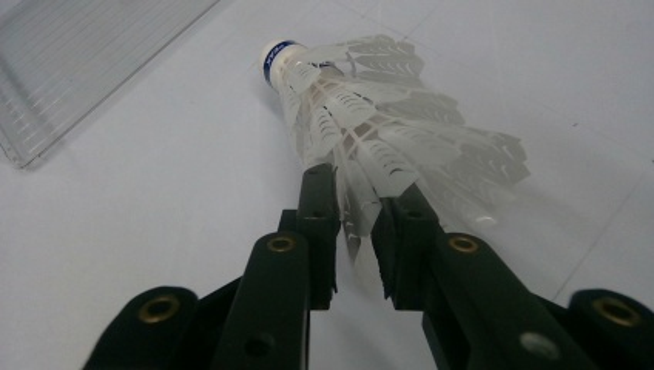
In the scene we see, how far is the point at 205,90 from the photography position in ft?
0.628

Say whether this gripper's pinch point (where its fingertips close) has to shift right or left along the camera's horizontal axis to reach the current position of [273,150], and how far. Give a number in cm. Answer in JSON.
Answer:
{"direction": "left", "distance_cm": 3.5}

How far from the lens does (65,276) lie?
16.3cm

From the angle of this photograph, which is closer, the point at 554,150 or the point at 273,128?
the point at 554,150

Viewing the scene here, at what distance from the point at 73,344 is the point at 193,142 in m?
0.108

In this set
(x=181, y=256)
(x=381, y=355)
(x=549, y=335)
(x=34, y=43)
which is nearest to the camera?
(x=549, y=335)

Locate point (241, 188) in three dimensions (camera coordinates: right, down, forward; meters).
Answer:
(-0.041, 0.002, 0.162)

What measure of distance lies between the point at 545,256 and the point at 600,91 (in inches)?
3.15

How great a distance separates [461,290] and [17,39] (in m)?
0.337

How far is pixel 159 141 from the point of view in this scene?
0.184m

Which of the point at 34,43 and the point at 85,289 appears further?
the point at 34,43

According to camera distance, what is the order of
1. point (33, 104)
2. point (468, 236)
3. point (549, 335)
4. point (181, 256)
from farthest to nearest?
1. point (33, 104)
2. point (181, 256)
3. point (468, 236)
4. point (549, 335)

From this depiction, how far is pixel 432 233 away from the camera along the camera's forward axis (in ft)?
0.250

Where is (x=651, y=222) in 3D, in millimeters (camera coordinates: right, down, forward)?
(120, 14, 123)

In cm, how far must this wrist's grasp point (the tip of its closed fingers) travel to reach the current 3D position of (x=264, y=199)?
5.9

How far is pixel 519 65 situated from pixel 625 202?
0.074 meters

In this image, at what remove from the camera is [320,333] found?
0.429 feet

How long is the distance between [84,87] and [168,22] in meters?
0.068

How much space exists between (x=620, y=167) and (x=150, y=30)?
267 millimetres

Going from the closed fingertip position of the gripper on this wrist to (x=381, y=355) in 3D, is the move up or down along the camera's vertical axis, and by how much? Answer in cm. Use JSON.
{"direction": "down", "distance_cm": 5.7}

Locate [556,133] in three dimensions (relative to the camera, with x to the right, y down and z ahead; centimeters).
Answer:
(9.8, -2.2, 14.2)

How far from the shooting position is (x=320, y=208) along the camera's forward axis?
8.1cm

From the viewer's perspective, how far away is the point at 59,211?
17.9 centimetres

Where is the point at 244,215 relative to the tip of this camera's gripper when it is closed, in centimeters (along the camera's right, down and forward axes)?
(-4.7, 0.8, 4.4)

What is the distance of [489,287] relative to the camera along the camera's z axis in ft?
0.195

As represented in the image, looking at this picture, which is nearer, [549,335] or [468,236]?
[549,335]

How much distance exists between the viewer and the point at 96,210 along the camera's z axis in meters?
0.175
